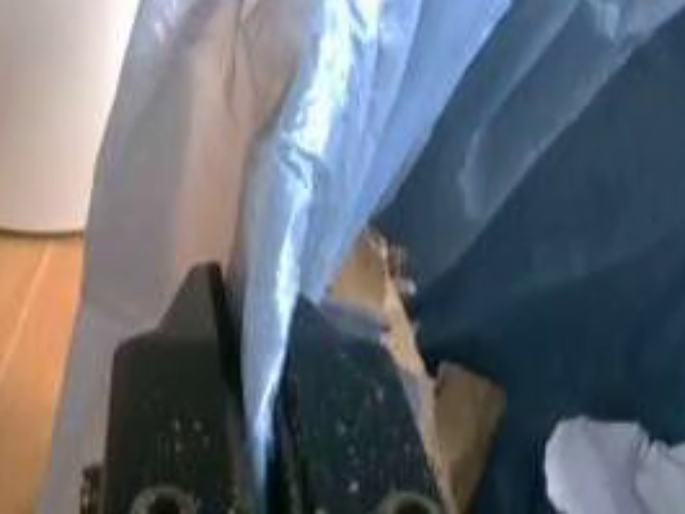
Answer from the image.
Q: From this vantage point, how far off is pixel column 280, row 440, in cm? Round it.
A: 10 cm.
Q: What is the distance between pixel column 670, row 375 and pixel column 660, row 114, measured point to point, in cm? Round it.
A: 7 cm.
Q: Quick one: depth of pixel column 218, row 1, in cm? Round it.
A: 14 cm.
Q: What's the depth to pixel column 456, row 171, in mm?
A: 237 mm.
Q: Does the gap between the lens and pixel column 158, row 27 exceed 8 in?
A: Nope.
